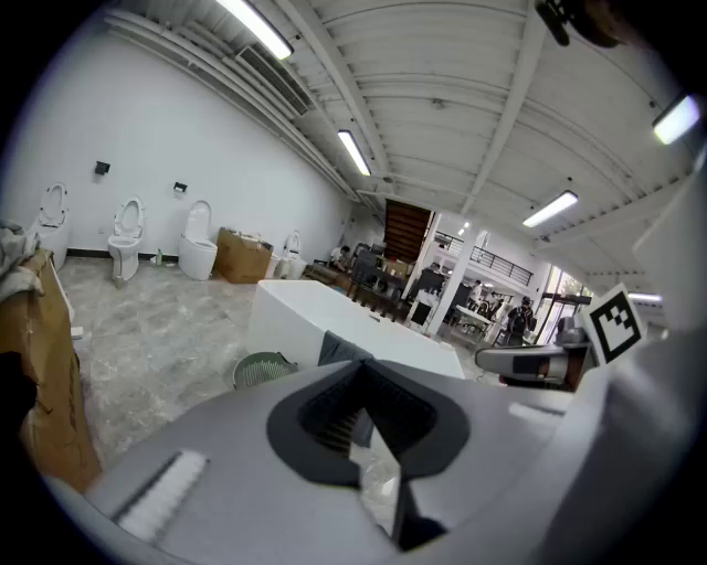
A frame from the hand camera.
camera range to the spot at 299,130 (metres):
2.41
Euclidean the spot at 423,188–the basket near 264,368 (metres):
3.88
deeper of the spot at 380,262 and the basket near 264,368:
spot at 380,262
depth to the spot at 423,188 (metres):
3.11
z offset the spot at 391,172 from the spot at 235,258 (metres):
0.95
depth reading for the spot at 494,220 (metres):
2.84
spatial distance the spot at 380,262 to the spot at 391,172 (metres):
2.00
